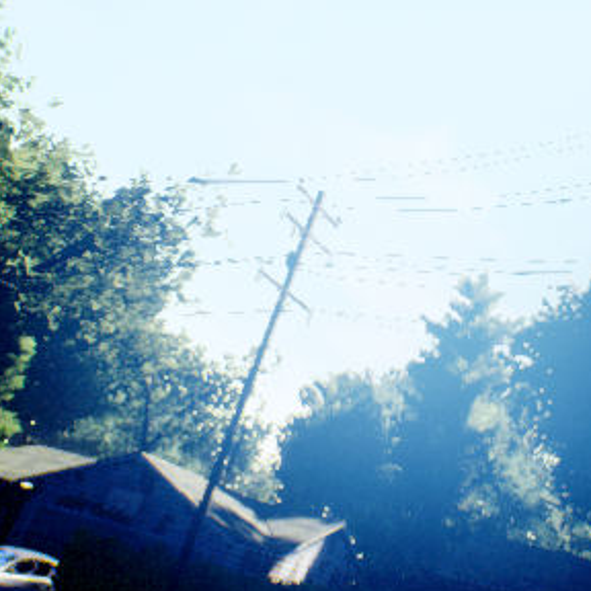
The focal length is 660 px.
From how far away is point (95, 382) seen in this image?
79.8 m

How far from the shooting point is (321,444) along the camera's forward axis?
6501cm

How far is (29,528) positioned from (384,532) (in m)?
20.1

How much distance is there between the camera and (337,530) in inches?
1486

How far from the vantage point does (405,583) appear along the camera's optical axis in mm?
40503

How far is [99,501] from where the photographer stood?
1242 inches

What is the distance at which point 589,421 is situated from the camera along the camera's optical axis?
31633mm

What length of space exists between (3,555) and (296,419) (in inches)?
1765

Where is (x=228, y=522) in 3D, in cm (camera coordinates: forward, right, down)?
(2979, -232, 914)

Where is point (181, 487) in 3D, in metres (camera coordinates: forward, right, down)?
(29.84, -4.24, 7.65)

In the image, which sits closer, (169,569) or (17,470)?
(169,569)

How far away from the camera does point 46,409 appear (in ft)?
262

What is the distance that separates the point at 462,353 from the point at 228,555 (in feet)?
72.4

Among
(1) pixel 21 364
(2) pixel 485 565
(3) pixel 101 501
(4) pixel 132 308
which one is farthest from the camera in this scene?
(1) pixel 21 364

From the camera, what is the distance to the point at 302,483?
72.0m

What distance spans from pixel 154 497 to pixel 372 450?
33.0m

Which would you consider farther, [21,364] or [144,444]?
[21,364]

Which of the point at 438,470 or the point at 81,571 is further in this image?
the point at 438,470

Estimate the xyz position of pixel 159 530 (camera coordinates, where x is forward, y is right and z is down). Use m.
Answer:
(29.78, -5.04, 9.25)

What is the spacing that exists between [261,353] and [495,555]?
19565 millimetres

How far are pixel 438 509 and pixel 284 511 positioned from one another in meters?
10.6

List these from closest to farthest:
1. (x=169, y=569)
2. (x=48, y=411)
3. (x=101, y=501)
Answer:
(x=169, y=569)
(x=101, y=501)
(x=48, y=411)

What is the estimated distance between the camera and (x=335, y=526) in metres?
35.9
